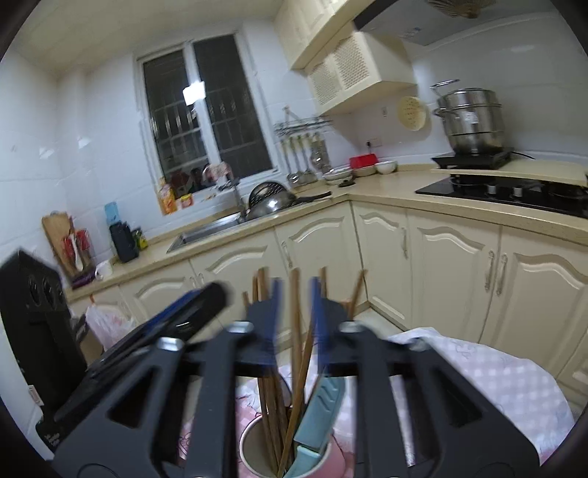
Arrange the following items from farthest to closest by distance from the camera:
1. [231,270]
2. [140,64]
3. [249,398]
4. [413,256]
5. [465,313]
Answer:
1. [140,64]
2. [231,270]
3. [413,256]
4. [465,313]
5. [249,398]

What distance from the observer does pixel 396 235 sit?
0.92 m

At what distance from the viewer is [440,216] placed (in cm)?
65.3

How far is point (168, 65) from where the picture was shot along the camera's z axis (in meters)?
1.25

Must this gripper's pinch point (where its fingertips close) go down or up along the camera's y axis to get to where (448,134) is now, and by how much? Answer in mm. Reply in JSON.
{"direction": "up", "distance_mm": 394}

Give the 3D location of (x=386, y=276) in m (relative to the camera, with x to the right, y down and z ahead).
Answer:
(0.465, 0.257, 1.087)

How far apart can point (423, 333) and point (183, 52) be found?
2169 millimetres

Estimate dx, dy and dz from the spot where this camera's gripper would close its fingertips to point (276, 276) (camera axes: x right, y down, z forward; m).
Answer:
(-0.101, 0.213, 0.986)

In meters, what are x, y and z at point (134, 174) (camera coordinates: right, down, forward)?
(-1.112, -0.360, 1.246)

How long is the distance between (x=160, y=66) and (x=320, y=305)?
205.7 cm

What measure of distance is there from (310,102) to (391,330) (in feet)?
5.56

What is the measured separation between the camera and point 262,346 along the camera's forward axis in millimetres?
70

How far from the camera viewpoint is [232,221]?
1373 mm

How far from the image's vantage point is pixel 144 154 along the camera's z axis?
126.0 cm

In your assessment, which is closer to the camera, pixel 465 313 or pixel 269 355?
pixel 269 355

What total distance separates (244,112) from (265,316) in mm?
1745

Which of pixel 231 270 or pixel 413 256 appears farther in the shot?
pixel 231 270

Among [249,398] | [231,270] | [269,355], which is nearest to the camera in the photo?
[269,355]

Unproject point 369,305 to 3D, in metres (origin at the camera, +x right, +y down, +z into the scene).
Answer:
(0.484, 0.521, 1.374)

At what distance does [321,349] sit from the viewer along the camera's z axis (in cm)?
6.9

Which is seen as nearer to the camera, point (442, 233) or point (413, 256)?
point (442, 233)

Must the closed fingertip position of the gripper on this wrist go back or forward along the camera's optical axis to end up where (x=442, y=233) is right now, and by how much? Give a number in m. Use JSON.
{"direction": "forward", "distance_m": 0.533}

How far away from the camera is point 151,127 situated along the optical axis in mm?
1317

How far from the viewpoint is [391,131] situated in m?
1.39

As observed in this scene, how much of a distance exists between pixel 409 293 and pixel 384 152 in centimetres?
107.0

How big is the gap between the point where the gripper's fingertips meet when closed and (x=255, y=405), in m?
0.27

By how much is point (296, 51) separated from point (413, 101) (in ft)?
2.92
